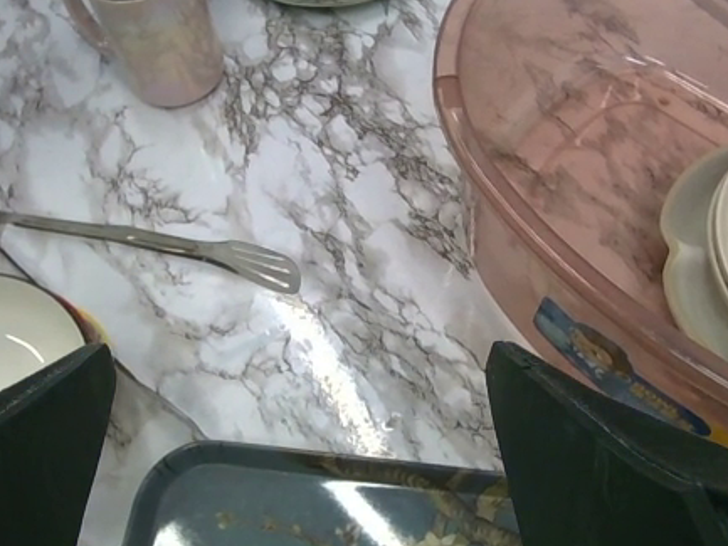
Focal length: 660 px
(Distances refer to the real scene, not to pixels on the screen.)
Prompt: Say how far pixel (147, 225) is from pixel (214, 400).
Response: About 6.3 in

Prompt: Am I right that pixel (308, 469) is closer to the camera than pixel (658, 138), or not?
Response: Yes

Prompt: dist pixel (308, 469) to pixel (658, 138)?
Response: About 14.5 in

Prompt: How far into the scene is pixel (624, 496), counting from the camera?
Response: About 3.3 in

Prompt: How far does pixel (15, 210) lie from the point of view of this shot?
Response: About 20.8 in

